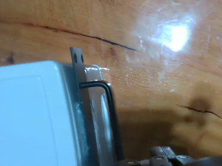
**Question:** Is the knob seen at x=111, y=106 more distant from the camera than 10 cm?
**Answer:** Yes.

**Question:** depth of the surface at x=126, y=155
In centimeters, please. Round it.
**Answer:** 42

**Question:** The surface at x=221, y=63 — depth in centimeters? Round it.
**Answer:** 39

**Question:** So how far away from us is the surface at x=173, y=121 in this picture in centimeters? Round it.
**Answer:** 41

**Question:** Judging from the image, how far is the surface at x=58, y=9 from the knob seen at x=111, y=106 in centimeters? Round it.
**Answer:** 23

